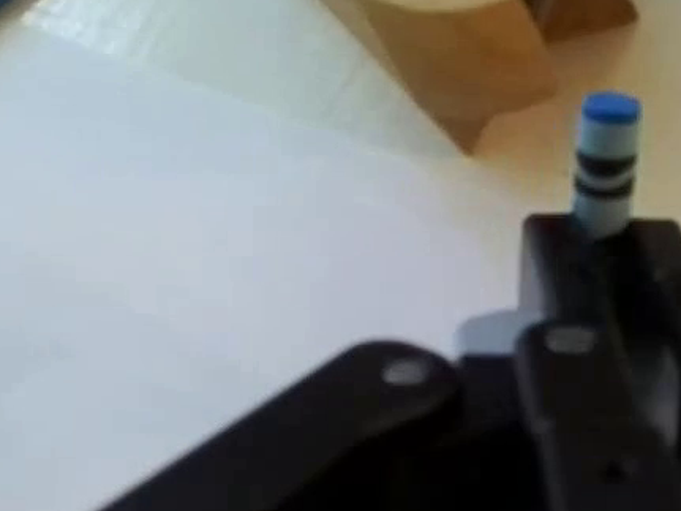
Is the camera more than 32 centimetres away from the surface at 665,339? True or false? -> False
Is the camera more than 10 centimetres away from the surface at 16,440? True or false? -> True
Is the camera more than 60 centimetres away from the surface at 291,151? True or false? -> False
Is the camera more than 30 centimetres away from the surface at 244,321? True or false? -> False
